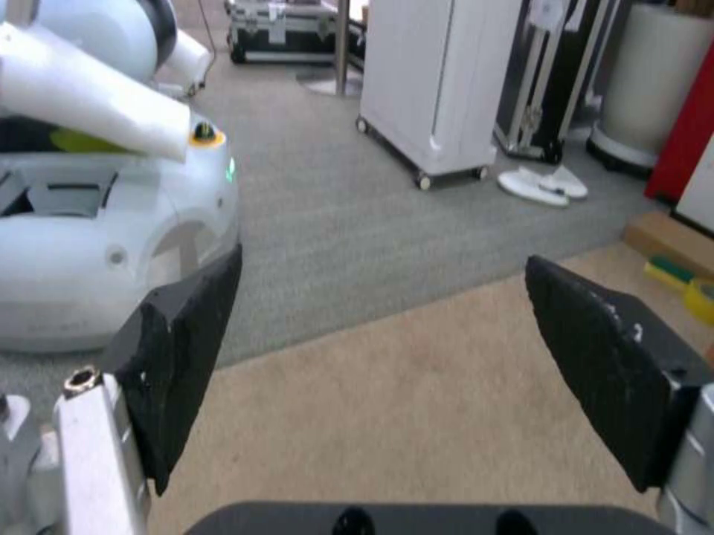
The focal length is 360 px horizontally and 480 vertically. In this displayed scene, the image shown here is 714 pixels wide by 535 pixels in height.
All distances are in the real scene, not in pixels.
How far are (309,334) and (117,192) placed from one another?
0.424m

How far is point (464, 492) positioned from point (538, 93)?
54.40 inches

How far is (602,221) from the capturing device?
4.336ft

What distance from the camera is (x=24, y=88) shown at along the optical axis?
51.1cm

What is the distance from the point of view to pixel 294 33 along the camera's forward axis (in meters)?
2.422

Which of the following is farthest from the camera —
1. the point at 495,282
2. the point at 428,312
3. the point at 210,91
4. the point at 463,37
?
the point at 210,91

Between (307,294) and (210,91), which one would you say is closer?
(307,294)

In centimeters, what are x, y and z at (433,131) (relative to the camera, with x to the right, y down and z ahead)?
(26.8, -35.4, 125.9)

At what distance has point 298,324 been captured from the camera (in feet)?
2.709

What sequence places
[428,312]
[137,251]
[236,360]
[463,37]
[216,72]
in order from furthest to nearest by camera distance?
[216,72] → [463,37] → [428,312] → [236,360] → [137,251]

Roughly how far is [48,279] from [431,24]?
3.744ft

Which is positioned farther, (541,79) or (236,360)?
(541,79)

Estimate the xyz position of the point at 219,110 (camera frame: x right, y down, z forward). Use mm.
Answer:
(-657, -568, 1739)

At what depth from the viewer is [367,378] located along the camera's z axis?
2.432ft

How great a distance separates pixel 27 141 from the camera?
70.5cm

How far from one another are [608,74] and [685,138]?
1.873 ft

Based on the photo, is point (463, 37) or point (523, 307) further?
point (463, 37)

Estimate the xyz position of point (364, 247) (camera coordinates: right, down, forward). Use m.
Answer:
(0.023, -0.045, 1.065)

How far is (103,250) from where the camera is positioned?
62.7cm

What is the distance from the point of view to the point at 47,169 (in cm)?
69.8

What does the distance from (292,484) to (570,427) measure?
1.765 feet

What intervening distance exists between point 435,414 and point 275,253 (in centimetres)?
54.3

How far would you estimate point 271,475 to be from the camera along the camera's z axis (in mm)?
587
